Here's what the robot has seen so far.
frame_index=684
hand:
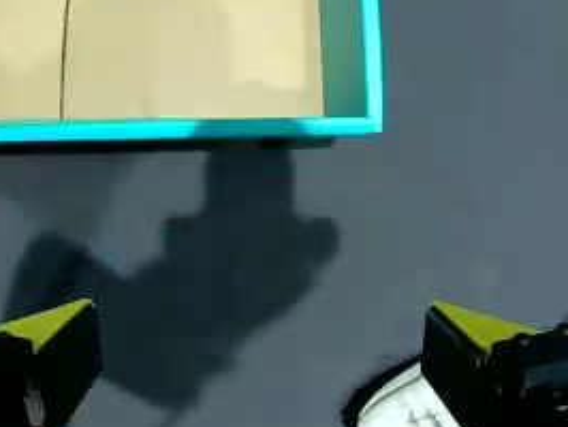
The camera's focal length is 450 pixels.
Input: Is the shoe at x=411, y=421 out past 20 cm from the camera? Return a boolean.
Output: True
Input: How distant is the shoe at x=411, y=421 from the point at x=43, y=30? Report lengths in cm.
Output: 45
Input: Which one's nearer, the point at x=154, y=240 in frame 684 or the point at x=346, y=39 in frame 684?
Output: point at x=346, y=39 in frame 684
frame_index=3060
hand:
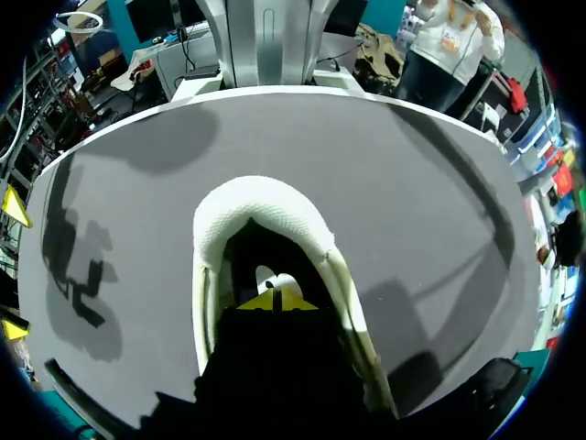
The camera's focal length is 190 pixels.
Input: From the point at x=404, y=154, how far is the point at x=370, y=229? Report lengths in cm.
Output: 14
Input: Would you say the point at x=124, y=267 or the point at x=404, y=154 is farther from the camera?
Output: point at x=404, y=154
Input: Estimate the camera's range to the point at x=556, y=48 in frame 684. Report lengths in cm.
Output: 36
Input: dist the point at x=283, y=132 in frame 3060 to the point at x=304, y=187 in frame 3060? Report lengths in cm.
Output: 8
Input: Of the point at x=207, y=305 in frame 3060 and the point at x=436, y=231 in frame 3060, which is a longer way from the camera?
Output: point at x=436, y=231 in frame 3060
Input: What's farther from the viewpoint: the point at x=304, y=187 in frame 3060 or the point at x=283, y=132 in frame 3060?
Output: point at x=283, y=132 in frame 3060
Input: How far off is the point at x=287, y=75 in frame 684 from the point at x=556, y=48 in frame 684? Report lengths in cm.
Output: 27
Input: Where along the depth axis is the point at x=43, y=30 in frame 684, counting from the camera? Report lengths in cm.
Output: 32
